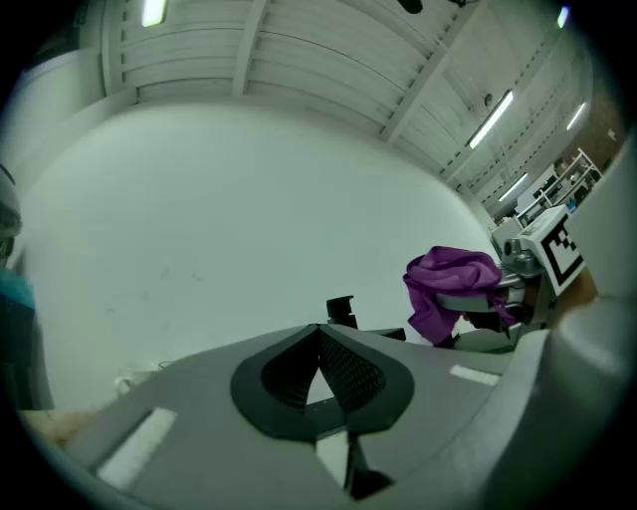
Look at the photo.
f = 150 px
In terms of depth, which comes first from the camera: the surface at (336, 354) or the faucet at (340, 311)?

The surface at (336, 354)

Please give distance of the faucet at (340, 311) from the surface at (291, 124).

About 1224mm

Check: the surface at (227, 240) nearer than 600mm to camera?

Yes

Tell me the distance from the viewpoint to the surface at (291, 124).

About 871mm

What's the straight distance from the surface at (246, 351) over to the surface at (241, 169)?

About 563mm

